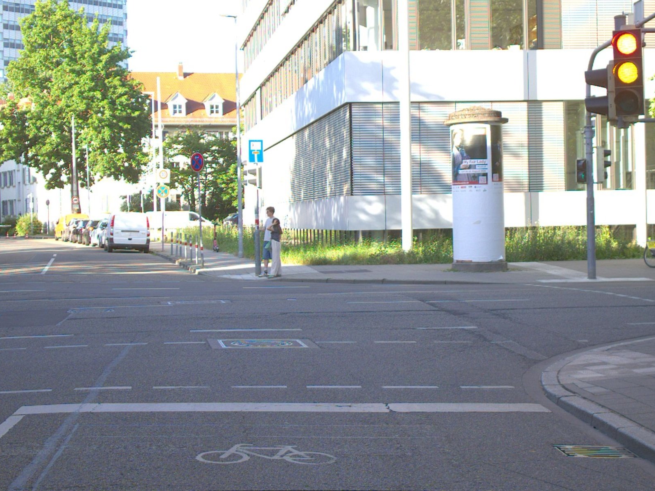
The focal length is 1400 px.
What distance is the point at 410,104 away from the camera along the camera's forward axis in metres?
47.2

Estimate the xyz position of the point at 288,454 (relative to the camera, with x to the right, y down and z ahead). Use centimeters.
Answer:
(-26, 139, 936)

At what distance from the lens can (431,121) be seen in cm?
4730

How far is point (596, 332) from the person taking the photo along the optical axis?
60.2ft

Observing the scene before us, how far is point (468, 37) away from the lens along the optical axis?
4757 cm

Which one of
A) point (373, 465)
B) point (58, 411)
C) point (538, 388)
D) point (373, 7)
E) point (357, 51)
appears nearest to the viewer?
point (373, 465)

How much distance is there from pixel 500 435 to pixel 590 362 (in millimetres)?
4863

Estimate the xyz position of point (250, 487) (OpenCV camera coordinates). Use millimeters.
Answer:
(-448, 1398, 8148)

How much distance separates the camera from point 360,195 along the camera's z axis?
154 feet

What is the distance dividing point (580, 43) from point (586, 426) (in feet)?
127

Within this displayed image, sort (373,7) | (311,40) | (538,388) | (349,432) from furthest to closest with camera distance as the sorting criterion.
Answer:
(311,40)
(373,7)
(538,388)
(349,432)

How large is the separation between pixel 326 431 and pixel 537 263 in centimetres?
2918

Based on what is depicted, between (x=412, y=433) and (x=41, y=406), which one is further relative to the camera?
(x=41, y=406)

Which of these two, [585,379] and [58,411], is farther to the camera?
[585,379]

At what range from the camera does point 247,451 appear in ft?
30.3

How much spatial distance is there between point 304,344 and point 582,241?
2485cm

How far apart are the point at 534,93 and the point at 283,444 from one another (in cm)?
3913

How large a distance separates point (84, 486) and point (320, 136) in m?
51.2

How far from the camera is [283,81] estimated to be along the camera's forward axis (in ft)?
251

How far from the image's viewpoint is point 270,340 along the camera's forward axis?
17.2 meters

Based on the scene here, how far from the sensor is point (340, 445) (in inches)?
381

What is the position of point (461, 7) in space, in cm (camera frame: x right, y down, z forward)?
(499, -882, 5227)

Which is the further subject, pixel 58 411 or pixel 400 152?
pixel 400 152
